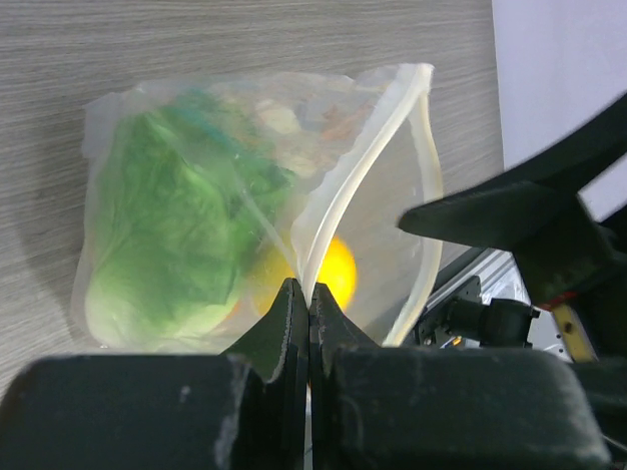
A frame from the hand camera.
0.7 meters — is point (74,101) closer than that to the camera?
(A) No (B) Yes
(B) Yes
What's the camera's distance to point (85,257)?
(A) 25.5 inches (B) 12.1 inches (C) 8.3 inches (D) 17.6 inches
(B) 12.1 inches
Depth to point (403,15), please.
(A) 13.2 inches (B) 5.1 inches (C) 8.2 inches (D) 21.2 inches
(D) 21.2 inches
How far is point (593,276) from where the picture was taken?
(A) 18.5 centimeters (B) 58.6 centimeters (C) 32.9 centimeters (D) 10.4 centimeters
(A) 18.5 centimeters
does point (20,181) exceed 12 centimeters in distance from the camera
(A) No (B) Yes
(B) Yes
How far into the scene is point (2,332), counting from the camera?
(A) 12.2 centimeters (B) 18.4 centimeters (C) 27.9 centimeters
(C) 27.9 centimeters
